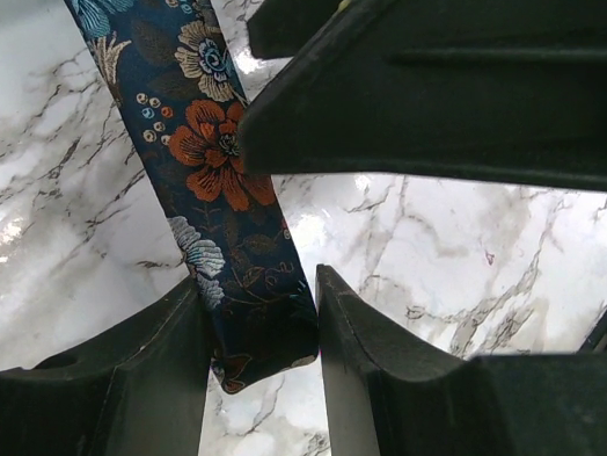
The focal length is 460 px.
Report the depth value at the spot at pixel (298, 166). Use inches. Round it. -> Approximately 4 inches.
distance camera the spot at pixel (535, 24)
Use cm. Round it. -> Approximately 8 centimetres.
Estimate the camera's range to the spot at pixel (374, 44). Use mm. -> Approximately 80 millimetres.
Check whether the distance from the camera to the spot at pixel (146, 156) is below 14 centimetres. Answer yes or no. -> Yes.
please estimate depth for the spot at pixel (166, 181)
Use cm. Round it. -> Approximately 11 centimetres.
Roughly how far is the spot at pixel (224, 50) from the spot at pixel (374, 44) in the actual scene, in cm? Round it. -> Approximately 5 centimetres.
